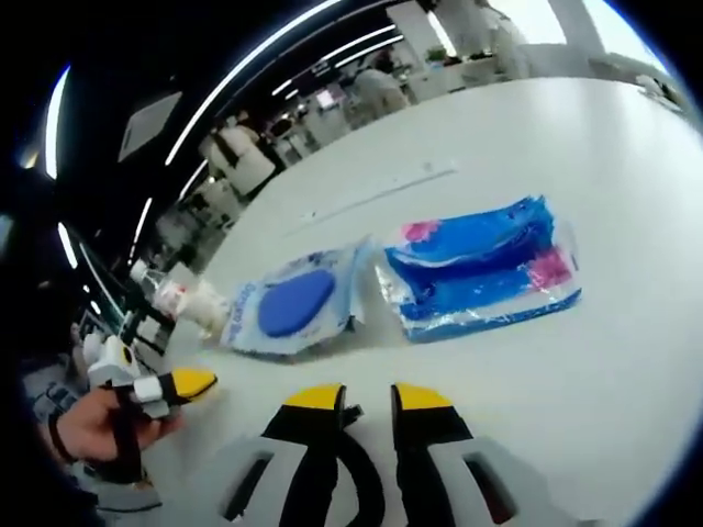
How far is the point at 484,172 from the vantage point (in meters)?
0.22

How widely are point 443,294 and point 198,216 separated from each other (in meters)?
4.73

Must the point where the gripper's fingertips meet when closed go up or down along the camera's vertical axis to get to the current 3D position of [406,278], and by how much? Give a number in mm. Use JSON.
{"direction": "up", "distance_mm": 52}

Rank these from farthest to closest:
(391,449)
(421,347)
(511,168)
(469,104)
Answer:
1. (469,104)
2. (511,168)
3. (421,347)
4. (391,449)

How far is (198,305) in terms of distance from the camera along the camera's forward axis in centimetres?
23.8

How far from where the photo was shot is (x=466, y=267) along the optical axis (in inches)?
5.70

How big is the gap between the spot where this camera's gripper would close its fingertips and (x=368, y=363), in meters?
0.03

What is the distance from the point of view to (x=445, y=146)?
0.31 meters

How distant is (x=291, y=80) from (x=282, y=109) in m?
0.84

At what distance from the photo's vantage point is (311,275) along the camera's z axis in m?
0.24

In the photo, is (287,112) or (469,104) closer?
(469,104)

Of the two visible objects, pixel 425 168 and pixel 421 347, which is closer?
pixel 421 347

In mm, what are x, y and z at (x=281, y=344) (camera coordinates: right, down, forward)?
(-74, 67, 202)

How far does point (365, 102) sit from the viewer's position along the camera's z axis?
187.1 cm

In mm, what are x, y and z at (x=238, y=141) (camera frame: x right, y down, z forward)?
(-1006, -1089, 1496)

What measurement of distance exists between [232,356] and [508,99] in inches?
28.56

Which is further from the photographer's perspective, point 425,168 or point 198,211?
point 198,211

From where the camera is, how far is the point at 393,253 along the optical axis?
16.2cm

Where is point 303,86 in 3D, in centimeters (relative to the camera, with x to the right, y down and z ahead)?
(-74.4, -243.1, 222.7)

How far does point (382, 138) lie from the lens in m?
0.49

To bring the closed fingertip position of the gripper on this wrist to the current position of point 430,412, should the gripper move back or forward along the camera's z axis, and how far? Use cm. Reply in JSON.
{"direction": "back", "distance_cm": 5.1}

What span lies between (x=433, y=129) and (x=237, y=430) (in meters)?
0.57

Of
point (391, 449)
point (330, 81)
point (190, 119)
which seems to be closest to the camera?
point (391, 449)

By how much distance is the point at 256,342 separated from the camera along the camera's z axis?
225mm

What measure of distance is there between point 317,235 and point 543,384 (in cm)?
30.6

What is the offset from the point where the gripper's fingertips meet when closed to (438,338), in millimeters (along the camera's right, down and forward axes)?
(39, -13, 13)

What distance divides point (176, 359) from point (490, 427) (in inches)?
21.58
